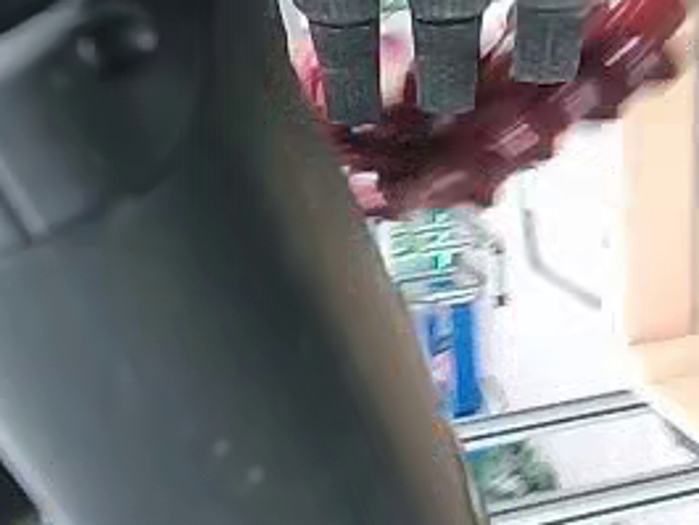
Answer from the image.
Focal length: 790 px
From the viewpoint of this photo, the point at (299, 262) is 7.1 cm away.
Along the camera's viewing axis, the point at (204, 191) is 6.1 cm out.
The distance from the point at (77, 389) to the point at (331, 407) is 2.5 cm.
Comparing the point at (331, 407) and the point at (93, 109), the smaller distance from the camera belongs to the point at (93, 109).
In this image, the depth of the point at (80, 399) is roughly 6.2 cm.
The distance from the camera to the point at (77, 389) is 6.1 cm.
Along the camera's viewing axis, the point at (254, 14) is 6.6 cm out.
